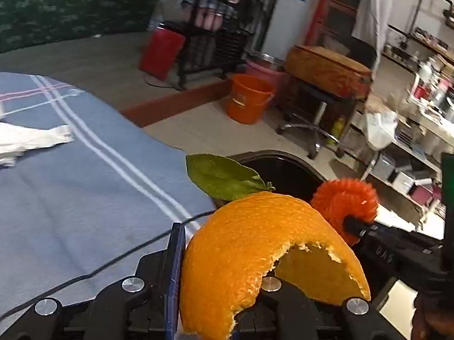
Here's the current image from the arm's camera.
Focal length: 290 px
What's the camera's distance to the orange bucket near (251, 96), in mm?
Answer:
1737 millimetres.
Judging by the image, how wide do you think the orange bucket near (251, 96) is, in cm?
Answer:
25.5 centimetres.
